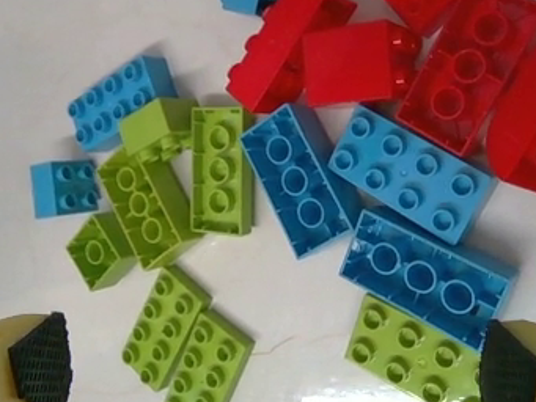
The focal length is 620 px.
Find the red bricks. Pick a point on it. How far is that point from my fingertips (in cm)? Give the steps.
Where the fingertips would meet: pixel (276, 347), depth ~ 9.4 cm
Red bricks: pixel (459, 49), depth ~ 24.2 cm
Forward = object depth - fingertip depth = 24.2 - 9.4 = 14.8 cm
Right of the fingertips ~ 7.4 cm
Down from the fingertips ~ -6.4 cm
Distance = sqrt(forward**2 + right**2 + down**2) = sqrt(14.8**2 + 7.4**2 + (-6.4)**2) = 17.7 cm
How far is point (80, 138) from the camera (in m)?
0.352
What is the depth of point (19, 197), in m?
0.414
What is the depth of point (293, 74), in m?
0.283
